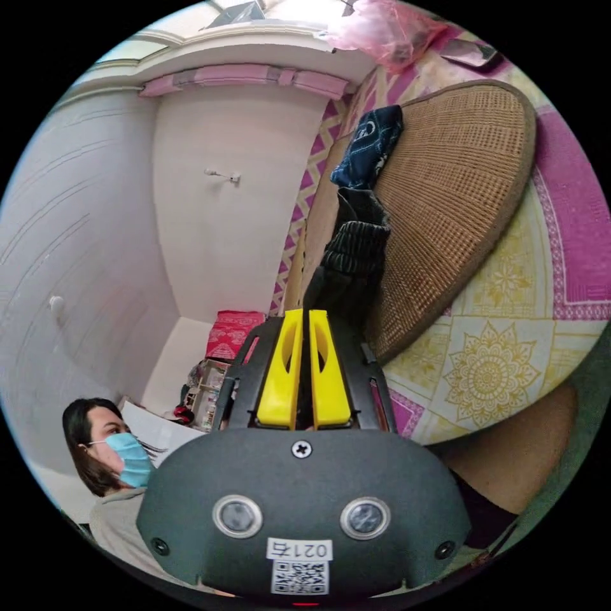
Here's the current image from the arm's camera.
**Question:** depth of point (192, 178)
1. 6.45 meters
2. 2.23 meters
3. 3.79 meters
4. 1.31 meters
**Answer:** 2

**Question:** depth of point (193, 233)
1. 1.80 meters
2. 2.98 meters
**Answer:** 2

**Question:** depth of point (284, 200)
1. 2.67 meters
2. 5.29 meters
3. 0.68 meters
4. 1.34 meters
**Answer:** 1

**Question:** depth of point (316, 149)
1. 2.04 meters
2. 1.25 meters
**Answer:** 1

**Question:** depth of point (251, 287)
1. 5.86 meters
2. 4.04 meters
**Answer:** 2

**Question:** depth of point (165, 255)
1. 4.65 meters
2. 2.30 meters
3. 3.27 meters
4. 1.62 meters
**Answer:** 3

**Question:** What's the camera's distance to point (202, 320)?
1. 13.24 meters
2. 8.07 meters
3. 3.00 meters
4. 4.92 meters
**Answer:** 4

